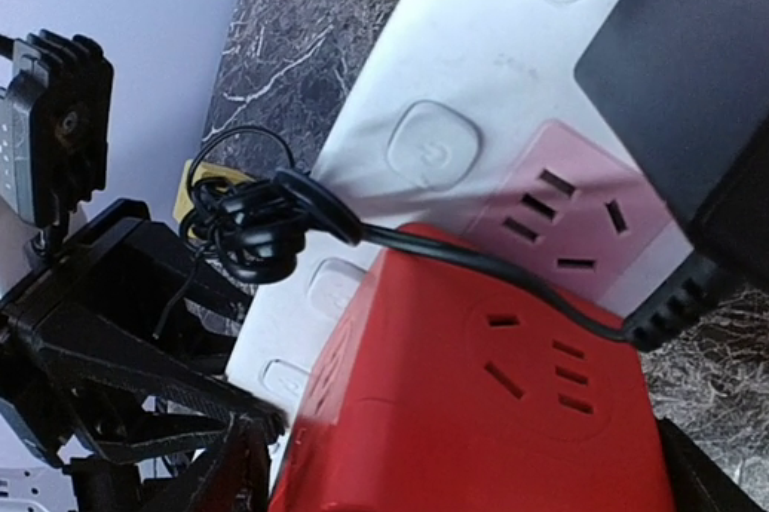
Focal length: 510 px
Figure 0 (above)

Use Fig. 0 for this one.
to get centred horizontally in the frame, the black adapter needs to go left.
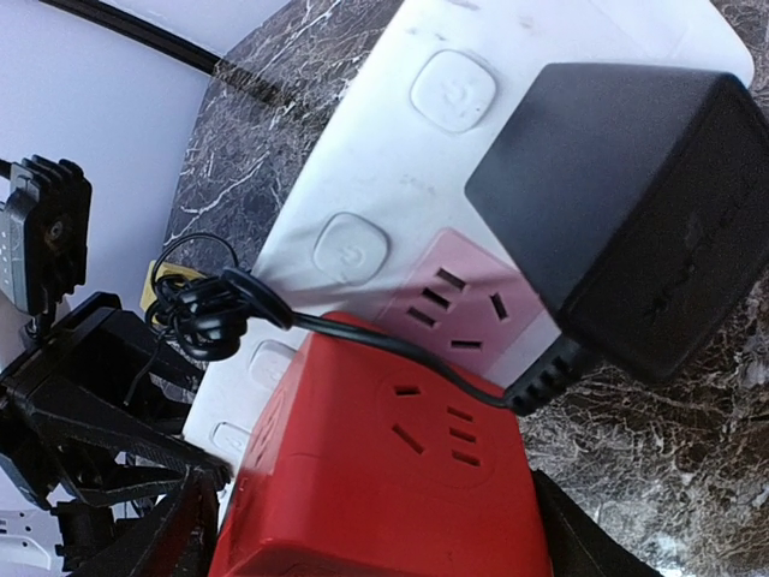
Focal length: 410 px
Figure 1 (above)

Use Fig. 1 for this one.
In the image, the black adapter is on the right.
